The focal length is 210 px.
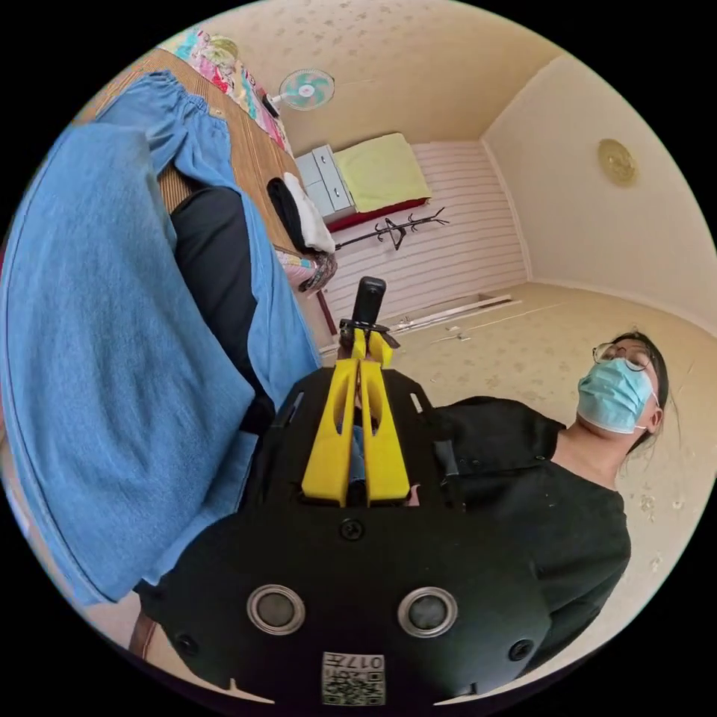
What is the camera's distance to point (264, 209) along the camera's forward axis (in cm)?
74.8

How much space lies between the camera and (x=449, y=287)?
341.6 centimetres

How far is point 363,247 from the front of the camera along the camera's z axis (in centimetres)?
324.1

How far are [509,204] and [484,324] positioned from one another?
3061 millimetres

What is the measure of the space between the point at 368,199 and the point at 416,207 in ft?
2.84

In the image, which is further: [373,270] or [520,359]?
[373,270]

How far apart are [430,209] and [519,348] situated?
294.8cm

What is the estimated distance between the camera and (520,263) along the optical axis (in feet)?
10.08

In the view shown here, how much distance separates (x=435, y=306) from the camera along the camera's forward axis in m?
3.56

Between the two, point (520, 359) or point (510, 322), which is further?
point (510, 322)

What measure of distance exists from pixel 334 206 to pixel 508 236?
3157 millimetres

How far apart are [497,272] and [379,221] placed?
231.7cm

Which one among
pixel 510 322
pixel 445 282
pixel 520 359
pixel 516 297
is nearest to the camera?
pixel 520 359

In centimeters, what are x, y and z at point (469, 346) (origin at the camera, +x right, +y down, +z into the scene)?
(90.3, -16.7, 165.3)

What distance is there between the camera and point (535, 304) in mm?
1991

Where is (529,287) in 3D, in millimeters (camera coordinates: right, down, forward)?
(2824, -1348, 2766)

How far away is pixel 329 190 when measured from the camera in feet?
7.71

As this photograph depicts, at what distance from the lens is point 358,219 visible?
2.91 meters

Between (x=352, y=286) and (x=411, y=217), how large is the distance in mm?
1566

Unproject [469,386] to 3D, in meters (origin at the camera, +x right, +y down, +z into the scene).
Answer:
(0.657, 0.123, 1.203)

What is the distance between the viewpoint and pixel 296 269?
3.582 ft

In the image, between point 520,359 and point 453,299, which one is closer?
point 520,359

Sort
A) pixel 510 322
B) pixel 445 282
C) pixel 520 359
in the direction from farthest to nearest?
pixel 445 282 > pixel 510 322 > pixel 520 359
